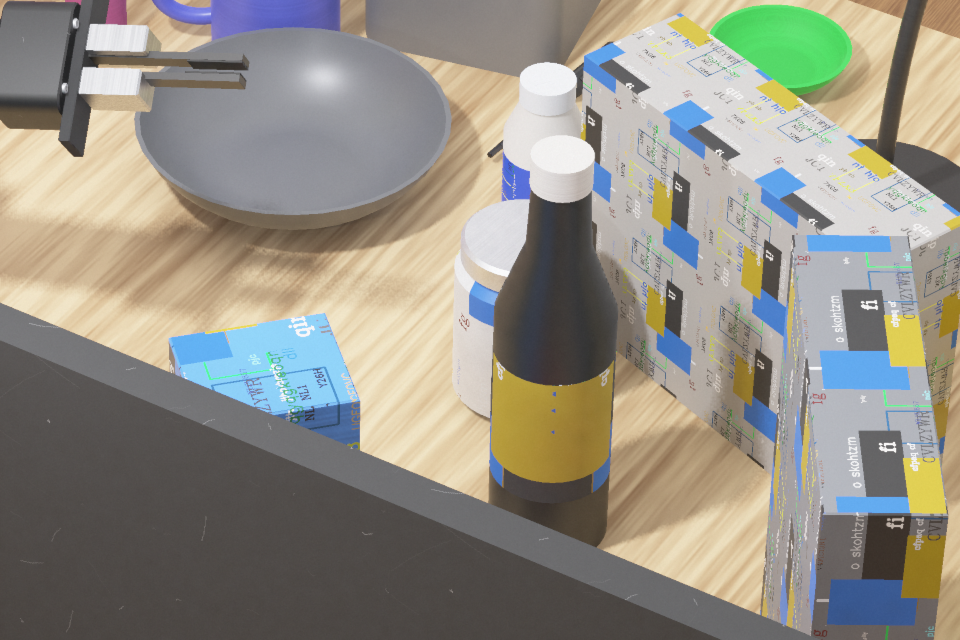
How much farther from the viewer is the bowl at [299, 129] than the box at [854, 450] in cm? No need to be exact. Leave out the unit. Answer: 57
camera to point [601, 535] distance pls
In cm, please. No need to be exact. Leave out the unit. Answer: 212
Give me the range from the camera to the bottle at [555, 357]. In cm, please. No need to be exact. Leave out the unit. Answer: 202
